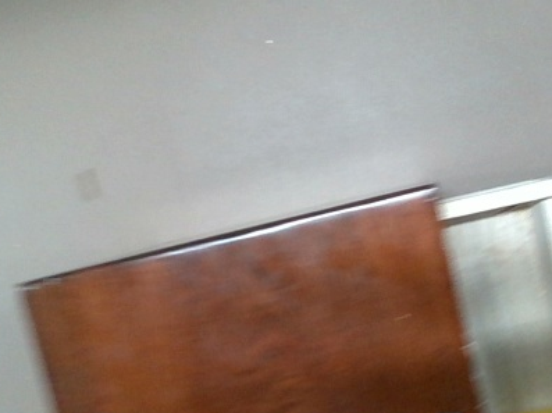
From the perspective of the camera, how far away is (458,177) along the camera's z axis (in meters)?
0.474

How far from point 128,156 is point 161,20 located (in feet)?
0.435

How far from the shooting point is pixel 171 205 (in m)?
0.530

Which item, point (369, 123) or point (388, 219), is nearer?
point (388, 219)

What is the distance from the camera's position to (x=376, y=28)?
0.481 m

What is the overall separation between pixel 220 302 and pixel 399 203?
115mm

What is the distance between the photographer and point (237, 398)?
1.009ft

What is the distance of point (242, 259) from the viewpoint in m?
0.303

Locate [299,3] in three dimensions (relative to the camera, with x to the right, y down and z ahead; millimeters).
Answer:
(22, -182, 494)

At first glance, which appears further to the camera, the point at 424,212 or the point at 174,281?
the point at 174,281

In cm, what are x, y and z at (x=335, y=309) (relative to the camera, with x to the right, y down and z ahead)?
(3.3, 5.7, 29.4)

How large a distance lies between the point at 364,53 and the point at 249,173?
15.0 cm

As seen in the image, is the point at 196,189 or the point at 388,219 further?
the point at 196,189

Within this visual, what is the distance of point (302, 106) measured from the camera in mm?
499

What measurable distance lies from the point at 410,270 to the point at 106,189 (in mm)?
357

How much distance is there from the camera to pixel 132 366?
0.320 meters

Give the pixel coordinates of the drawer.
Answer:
[513, 276]

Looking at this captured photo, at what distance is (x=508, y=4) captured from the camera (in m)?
0.458
